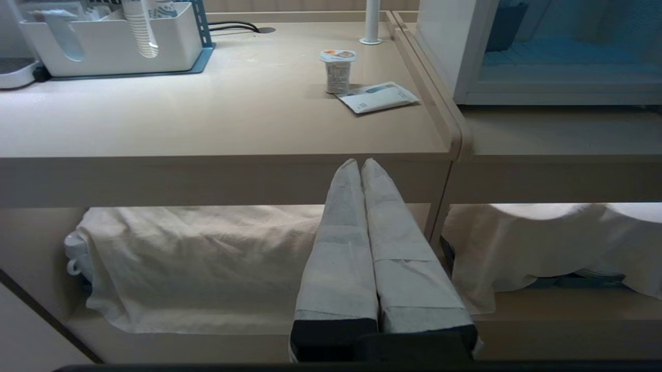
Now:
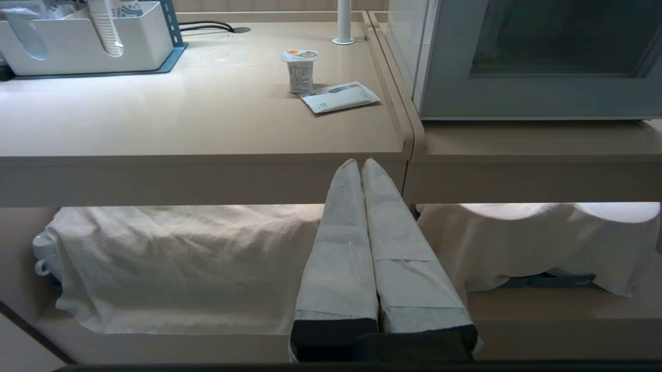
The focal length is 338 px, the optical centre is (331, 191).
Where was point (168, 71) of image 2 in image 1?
[200, 72]
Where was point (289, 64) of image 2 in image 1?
[328, 64]
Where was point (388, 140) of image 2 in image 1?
[433, 141]
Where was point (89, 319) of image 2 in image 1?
[119, 318]
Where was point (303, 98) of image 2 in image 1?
[341, 98]
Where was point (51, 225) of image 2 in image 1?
[82, 225]
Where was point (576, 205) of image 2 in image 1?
[608, 205]
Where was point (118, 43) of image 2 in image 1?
[152, 44]
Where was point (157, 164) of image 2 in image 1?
[204, 164]
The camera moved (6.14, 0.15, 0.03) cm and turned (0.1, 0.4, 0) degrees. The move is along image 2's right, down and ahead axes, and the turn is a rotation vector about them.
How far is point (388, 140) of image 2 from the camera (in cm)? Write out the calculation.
In image 1: (433, 141)
Lens distortion: small
With the camera's turn undone = (433, 141) rotated by (-0.1, -0.4, 0) degrees = (430, 142)
Parallax in x = 430 - 388 = 42 px
Pixels from centre = 430 - 331 = 99 px
Depth = (focal length * move right - pixels from centre * move ahead) / parallax = (338 * 6.14 - 99 * 0.03) / 42 = (2075.32 - 2.97) / 42 = 2072.35 / 42 = 49.3 cm
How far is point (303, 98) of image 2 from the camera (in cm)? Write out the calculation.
In image 1: (341, 98)
Lens distortion: small
With the camera's turn undone = (341, 98) rotated by (-0.1, -0.4, 0) degrees = (339, 99)
Parallax in x = 339 - 303 = 36 px
Pixels from centre = 339 - 331 = 8 px
Depth = (focal length * move right - pixels from centre * move ahead) / parallax = (338 * 6.14 - 8 * 0.03) / 36 = (2075.32 - 0.24) / 36 = 2075.08 / 36 = 57.6 cm
